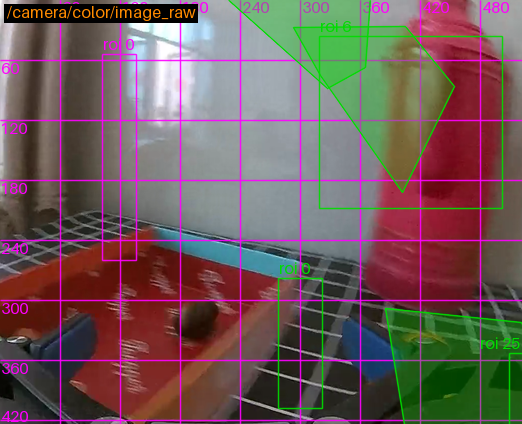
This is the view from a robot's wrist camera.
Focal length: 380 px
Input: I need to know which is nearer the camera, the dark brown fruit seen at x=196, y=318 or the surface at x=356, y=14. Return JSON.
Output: {"answer": "dark brown fruit seen at x=196, y=318"}
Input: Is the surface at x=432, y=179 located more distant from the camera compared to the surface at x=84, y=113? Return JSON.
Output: {"answer": false}
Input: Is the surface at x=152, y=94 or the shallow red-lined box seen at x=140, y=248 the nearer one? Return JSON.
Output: {"answer": "shallow red-lined box seen at x=140, y=248"}
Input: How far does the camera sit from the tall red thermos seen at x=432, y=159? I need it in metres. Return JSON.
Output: {"answer_m": 0.344}
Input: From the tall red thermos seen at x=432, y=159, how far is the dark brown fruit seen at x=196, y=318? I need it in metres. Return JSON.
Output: {"answer_m": 0.264}
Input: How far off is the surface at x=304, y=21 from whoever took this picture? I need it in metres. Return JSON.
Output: {"answer_m": 0.525}
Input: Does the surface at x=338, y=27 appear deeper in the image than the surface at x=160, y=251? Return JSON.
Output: {"answer": true}
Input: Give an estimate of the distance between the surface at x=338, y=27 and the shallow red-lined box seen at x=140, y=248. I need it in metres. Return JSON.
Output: {"answer_m": 0.416}
